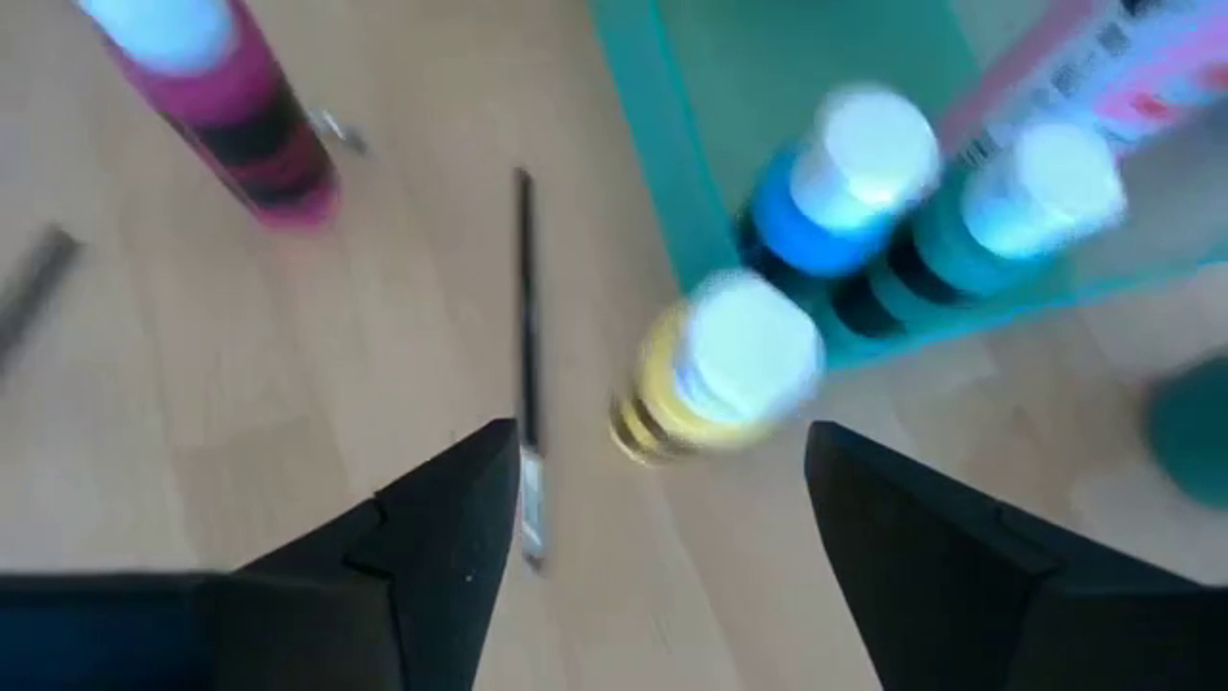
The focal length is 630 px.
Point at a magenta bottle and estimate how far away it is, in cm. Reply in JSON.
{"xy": [229, 96], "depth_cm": 15.5}
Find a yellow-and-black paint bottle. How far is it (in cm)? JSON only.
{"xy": [724, 381], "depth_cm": 11.9}
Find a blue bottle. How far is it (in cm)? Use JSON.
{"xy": [827, 183], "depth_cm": 14.0}
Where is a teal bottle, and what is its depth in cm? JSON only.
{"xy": [998, 217], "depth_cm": 14.9}
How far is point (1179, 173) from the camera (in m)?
0.276
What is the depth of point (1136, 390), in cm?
24.4
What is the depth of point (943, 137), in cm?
22.8
